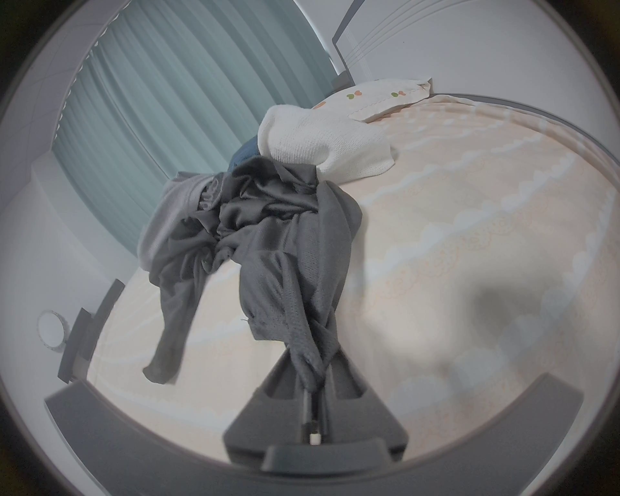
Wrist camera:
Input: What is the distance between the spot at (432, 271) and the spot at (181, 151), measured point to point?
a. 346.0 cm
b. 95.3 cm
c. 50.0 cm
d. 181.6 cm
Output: d.
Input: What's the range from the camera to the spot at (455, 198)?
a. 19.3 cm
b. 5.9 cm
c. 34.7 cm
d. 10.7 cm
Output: d.
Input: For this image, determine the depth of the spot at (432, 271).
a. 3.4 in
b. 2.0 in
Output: a.
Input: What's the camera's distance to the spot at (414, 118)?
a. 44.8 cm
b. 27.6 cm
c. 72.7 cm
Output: b.
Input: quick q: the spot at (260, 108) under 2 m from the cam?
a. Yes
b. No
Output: a.
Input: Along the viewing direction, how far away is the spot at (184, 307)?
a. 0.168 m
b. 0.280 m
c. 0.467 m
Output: a.
